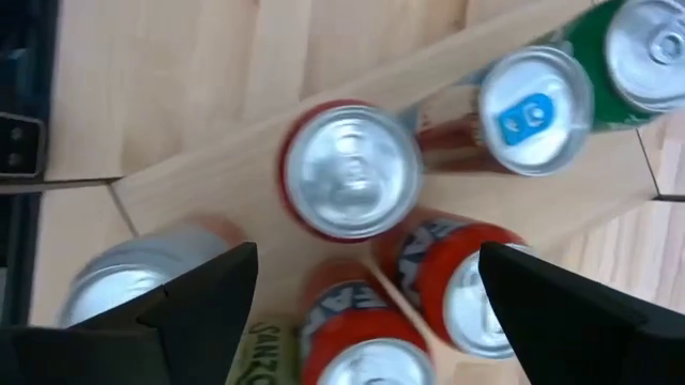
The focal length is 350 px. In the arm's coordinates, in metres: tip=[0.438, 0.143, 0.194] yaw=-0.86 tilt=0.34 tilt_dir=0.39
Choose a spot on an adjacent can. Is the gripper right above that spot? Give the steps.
Adjacent can: pixel (350, 169)
Going straight down, the gripper lands at: (357, 237)
Gap right in the picture ≈ -0.003 m
Gap up in the picture ≈ 0.027 m
Picture right, in the arm's axes = (cos(yaw), sin(yaw)) = (cos(-0.86), sin(-0.86)) = (0.652, -0.758)
Picture up, in the arm's axes = (-sin(yaw), cos(yaw)) = (0.758, 0.652)
Move = gap right · picture right + gap up · picture up = -0.003 · (0.652, -0.758) + 0.027 · (0.758, 0.652) = (0.019, 0.020) m
Target = tip + move = (0.438, 0.143) + (0.019, 0.020) = (0.457, 0.163) m
Distance to move = √(0.019² + 0.020²) = 0.028 m
Lined up (within 0.02 m)? 0.028 ≥ 0.02, so no
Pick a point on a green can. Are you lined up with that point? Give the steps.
Green can: pixel (264, 362)
Going straight down, the gripper lands at: (357, 237)
Gap right in the picture ≈ -0.045 m
Gap up in the picture ≈ -0.084 m
Picture right, in the arm's axes = (cos(yaw), sin(yaw)) = (cos(-0.86), sin(-0.86)) = (0.652, -0.758)
Picture up, in the arm's axes = (-sin(yaw), cos(yaw)) = (0.758, 0.652)
Move = gap right · picture right + gap up · picture up = -0.045 · (0.652, -0.758) + (-0.084) · (0.758, 0.652) = (-0.093, -0.021) m
Target = tip + move = (0.438, 0.143) + (-0.093, -0.021) = (0.345, 0.122) m
Distance to move = √((-0.093)² + (-0.021)²) = 0.095 m
Lined up (within 0.02 m)? 0.095 ≥ 0.02, so no
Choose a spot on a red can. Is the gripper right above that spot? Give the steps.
Red can: pixel (426, 251)
Going straight down, the gripper lands at: (357, 237)
Gap right in the picture ≈ 0.039 m
Gap up in the picture ≈ -0.013 m
Picture right, in the arm's axes = (cos(yaw), sin(yaw)) = (cos(-0.86), sin(-0.86)) = (0.652, -0.758)
Picture up, in the arm's axes = (-sin(yaw), cos(yaw)) = (0.758, 0.652)
Move = gap right · picture right + gap up · picture up = 0.039 · (0.652, -0.758) + (-0.013) · (0.758, 0.652) = (0.016, -0.038) m
Target = tip + move = (0.438, 0.143) + (0.016, -0.038) = (0.454, 0.105) m
Distance to move = √(0.016² + (-0.038)²) = 0.041 m
Lined up (within 0.02 m)? 0.041 ≥ 0.02, so no
